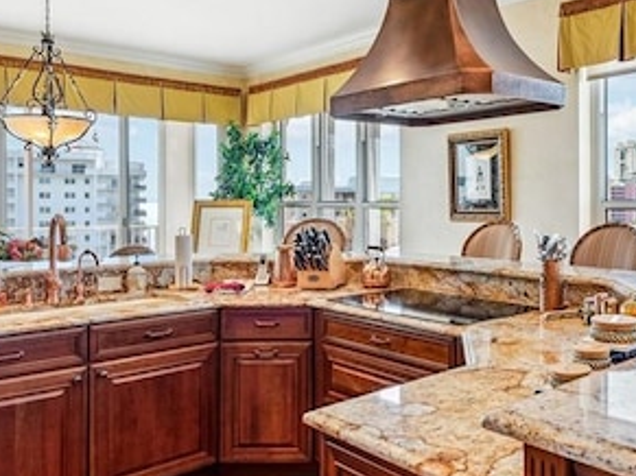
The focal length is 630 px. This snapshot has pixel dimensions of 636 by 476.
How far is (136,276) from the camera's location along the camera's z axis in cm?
370

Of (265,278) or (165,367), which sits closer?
(165,367)

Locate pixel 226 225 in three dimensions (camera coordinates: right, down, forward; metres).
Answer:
(-0.58, -0.10, 4.58)

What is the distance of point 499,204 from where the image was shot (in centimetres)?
457

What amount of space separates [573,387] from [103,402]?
2.52 meters

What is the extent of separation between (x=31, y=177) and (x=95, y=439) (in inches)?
182

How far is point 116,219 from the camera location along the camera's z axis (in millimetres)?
7657

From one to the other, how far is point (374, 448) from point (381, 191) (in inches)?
195

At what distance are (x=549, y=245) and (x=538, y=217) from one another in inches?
76.4

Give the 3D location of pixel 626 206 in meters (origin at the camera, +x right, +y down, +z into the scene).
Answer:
(2.04, -0.20, 3.85)

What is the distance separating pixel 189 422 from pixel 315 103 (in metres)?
4.00

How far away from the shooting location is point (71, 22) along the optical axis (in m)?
6.18

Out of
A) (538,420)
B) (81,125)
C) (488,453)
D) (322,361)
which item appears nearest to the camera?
(538,420)

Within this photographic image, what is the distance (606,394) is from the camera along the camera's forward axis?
0.93 meters

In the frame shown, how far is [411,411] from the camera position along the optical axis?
150 centimetres

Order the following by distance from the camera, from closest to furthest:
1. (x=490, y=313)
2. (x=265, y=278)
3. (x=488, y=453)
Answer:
(x=488, y=453) < (x=490, y=313) < (x=265, y=278)

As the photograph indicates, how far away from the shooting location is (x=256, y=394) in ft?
10.9

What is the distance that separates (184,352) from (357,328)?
2.84 ft

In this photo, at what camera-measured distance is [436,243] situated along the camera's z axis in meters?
5.28

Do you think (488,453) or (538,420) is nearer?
(538,420)

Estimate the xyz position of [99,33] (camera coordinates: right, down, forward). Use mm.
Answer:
(-1995, -1969, 6506)

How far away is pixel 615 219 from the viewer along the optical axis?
3.93 meters

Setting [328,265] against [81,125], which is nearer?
[328,265]
